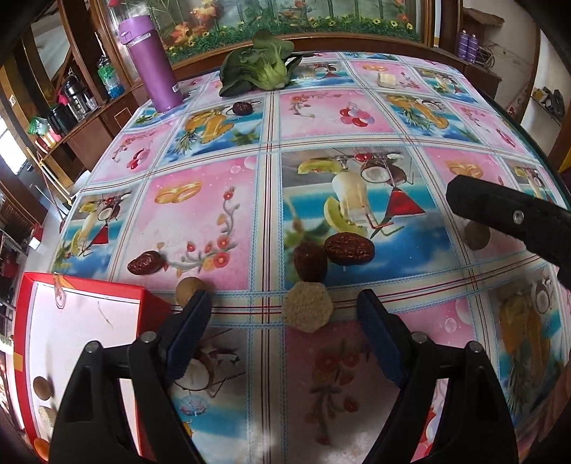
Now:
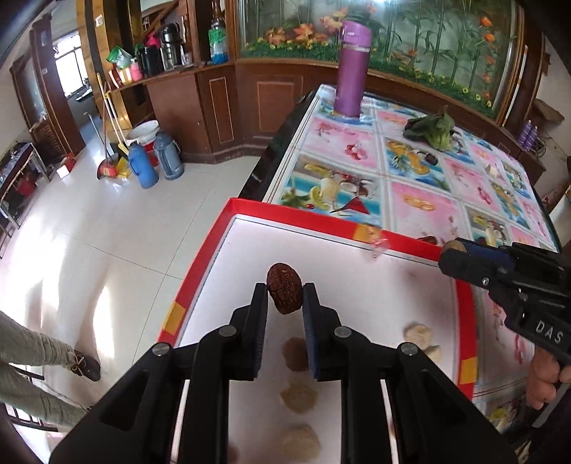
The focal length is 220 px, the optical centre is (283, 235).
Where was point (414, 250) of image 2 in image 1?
[99, 289]
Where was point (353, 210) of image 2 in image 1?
[96, 244]
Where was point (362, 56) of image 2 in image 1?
[146, 45]
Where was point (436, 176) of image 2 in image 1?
[241, 130]
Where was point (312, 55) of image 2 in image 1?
[197, 51]
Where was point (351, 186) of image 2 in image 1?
[107, 212]
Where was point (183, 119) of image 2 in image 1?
hidden
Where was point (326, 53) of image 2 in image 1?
[209, 43]
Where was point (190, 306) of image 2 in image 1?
[26, 353]
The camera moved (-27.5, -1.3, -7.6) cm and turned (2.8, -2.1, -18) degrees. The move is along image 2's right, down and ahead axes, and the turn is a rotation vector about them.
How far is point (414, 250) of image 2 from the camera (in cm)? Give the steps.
Same point in image 1: (99, 289)
Lens distortion: too large to triangulate
Estimated depth ≈ 19.7 cm
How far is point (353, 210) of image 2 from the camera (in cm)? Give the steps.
Same point in image 1: (96, 244)
Lens distortion: too large to triangulate
Estimated depth ≈ 25.7 cm
